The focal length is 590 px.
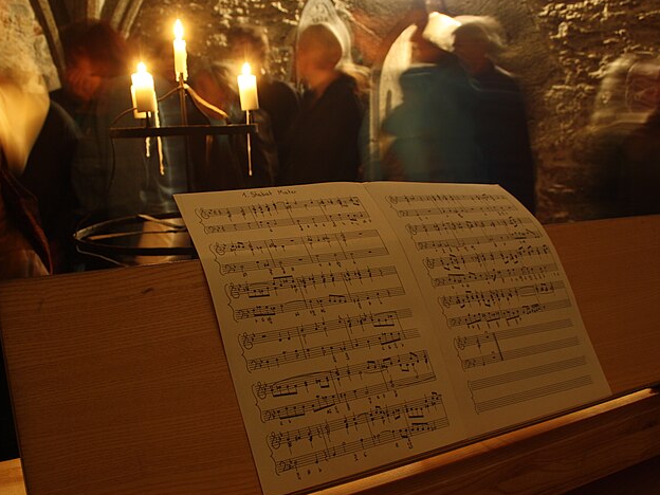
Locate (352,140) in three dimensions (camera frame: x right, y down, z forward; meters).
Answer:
(0.11, -0.53, 2.94)

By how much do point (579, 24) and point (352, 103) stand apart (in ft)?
4.27

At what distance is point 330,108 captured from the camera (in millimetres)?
2893

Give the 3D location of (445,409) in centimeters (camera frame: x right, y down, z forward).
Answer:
(17, 24, 88)

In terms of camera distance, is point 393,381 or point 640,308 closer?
point 393,381

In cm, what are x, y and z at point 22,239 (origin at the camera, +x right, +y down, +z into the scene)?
(-117, -3, 219)

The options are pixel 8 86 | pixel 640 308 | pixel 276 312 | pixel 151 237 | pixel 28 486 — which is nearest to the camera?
pixel 28 486

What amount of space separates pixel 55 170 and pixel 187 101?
0.70 m

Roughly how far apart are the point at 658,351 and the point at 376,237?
2.04 feet

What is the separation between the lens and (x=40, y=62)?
7.27 ft

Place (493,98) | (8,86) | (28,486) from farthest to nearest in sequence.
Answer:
(493,98) → (8,86) → (28,486)

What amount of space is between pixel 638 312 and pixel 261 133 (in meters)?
1.90

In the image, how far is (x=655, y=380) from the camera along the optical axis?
43.8 inches

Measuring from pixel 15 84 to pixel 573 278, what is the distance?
203cm

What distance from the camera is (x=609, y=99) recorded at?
10.4 feet

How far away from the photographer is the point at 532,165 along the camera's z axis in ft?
10.5

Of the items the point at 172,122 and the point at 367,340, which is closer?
the point at 367,340

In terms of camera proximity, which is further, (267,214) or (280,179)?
(280,179)

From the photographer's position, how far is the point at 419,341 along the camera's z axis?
0.91 meters

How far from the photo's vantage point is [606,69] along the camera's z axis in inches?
126

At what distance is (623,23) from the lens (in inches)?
126

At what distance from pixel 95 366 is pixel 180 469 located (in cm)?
16

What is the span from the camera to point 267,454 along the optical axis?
0.75 meters
